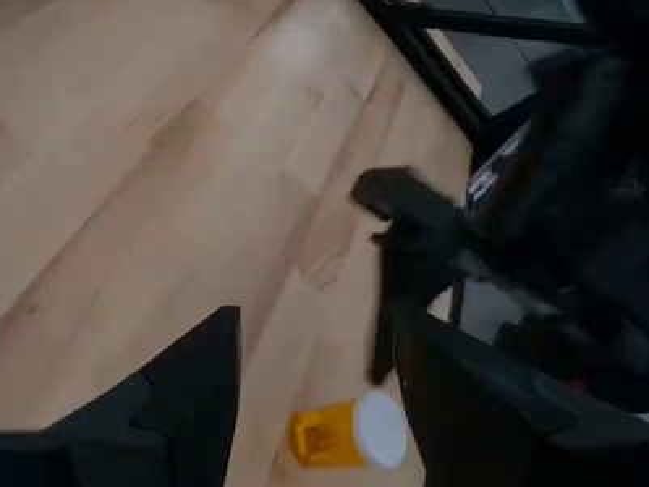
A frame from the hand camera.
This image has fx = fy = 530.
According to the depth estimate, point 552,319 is 29.1cm from the camera.
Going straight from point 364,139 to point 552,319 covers 33.3cm.
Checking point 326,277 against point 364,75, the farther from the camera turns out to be point 364,75.
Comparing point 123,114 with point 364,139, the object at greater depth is point 364,139.
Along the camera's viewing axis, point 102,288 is 29.8cm out.
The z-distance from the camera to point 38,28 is 32.4cm.
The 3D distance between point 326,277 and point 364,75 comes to 29.7cm.
